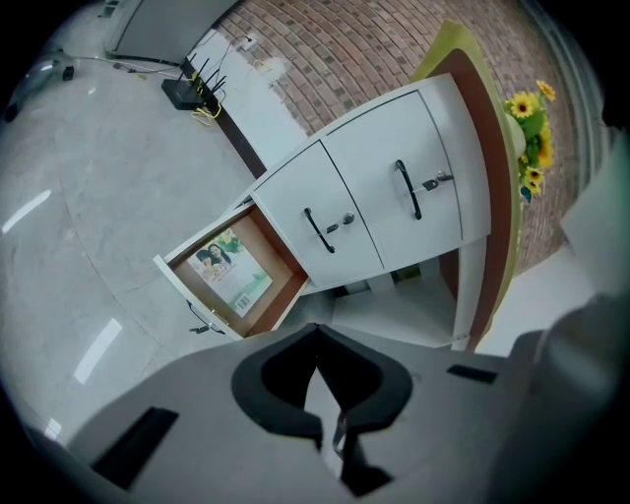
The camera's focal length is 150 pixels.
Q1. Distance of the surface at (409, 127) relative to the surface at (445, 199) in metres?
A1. 0.143

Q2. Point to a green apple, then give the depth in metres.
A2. green apple not found

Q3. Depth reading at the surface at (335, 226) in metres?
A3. 0.279

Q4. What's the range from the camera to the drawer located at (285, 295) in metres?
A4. 0.448

